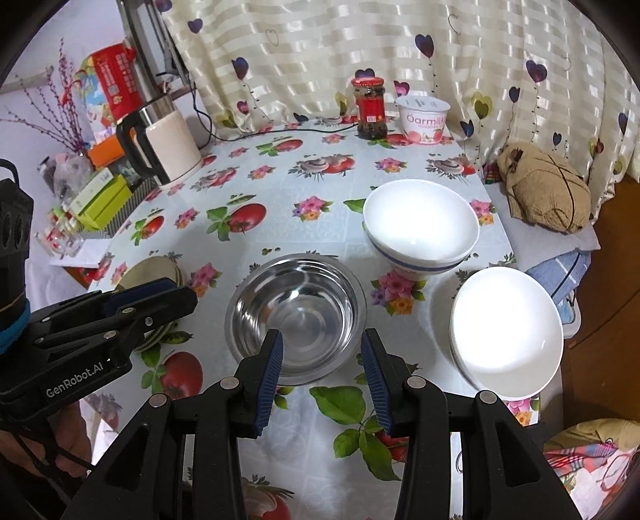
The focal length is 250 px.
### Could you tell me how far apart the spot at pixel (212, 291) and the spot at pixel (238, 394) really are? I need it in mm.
248 mm

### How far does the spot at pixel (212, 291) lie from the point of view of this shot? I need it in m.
Approximately 0.293 m.

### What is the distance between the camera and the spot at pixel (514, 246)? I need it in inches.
I'd say 17.4 in.

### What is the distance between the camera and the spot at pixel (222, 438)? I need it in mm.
It's roughly 51 mm from the lens.

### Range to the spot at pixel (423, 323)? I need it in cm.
21.9 cm, roughly.

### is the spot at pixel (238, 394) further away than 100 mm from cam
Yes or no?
No

